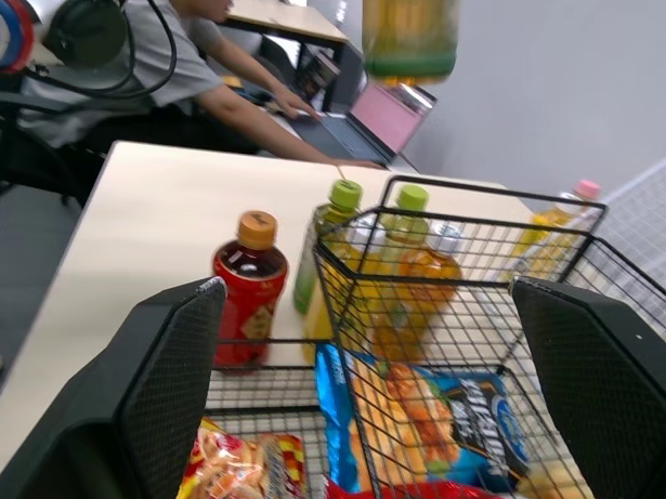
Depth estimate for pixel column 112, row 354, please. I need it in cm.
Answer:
6.5 cm
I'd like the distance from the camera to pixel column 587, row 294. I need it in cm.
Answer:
8.1 cm
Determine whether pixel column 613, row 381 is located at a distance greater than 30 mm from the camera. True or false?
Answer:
true
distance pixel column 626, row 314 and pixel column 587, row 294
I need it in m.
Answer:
0.009 m
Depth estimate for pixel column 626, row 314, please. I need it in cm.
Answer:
7.2 cm
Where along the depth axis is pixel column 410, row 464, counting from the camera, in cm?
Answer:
29.7 cm
